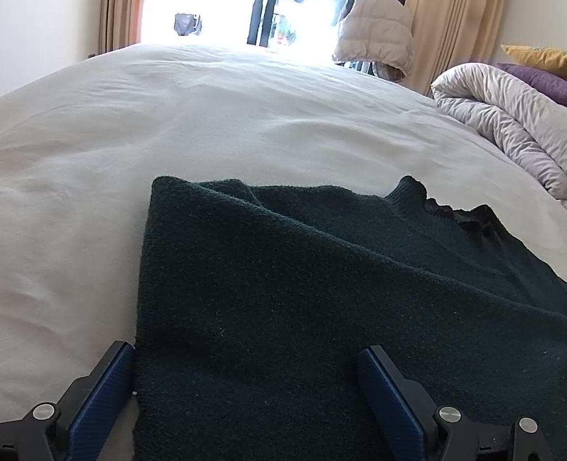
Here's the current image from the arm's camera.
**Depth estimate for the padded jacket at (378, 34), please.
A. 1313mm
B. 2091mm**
B. 2091mm

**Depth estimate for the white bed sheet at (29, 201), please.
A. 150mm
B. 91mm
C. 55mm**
A. 150mm

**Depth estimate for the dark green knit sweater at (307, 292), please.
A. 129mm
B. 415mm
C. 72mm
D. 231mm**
A. 129mm

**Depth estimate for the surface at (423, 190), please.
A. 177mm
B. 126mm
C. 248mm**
C. 248mm

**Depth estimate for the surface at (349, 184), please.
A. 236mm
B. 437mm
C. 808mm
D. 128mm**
A. 236mm

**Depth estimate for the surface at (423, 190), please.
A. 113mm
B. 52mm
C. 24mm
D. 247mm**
D. 247mm

